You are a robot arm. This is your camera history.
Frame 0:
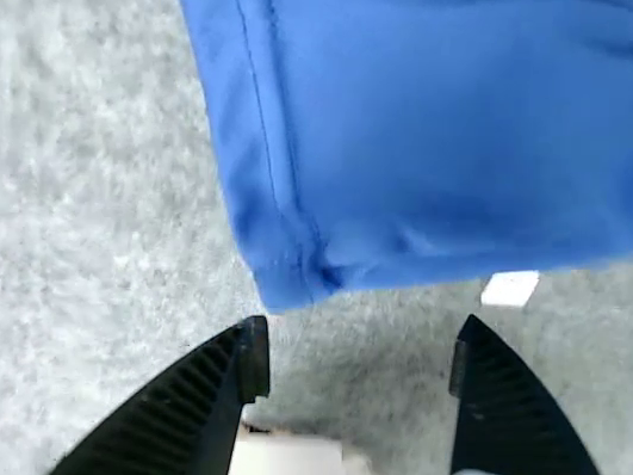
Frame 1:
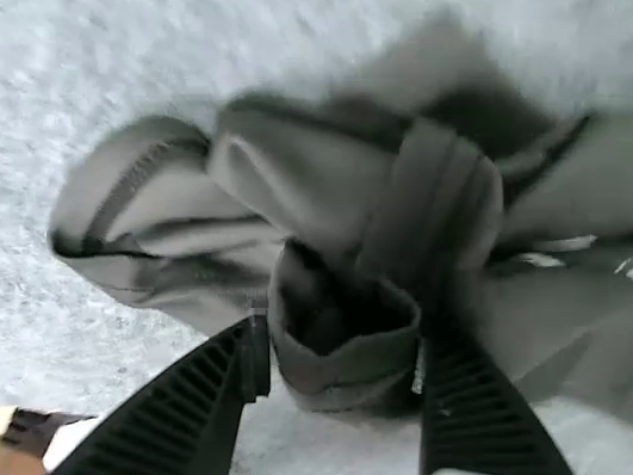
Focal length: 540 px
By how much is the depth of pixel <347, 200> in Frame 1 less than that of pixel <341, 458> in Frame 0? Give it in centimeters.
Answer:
6.9 centimeters.
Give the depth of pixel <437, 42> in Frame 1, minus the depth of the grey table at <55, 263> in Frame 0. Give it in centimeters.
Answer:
-2.3 centimeters.
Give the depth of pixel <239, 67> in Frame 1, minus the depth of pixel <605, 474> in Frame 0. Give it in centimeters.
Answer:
-8.9 centimeters.
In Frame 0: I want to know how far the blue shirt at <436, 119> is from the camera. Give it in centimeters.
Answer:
14.0 centimeters.
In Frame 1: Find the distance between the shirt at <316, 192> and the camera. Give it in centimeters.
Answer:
13.3 centimeters.
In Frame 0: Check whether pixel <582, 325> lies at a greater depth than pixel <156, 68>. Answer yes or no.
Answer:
Yes.
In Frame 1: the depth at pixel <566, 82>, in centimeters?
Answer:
14.5 centimeters.
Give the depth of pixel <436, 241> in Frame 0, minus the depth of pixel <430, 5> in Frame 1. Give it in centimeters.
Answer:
2.2 centimeters.
